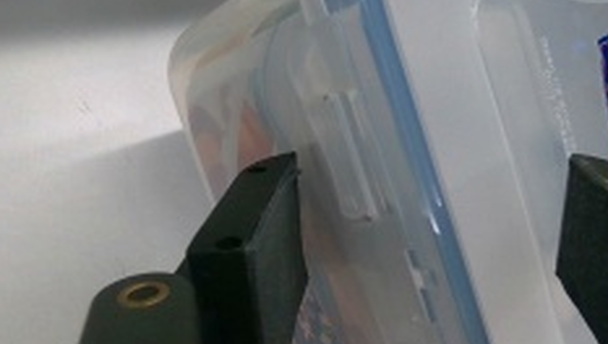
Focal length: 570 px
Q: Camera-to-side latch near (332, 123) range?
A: 9.9 cm
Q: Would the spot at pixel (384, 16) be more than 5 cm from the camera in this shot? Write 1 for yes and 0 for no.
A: 1
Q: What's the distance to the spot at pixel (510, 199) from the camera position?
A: 11.4 cm
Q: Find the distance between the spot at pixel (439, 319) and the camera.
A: 9.3 cm
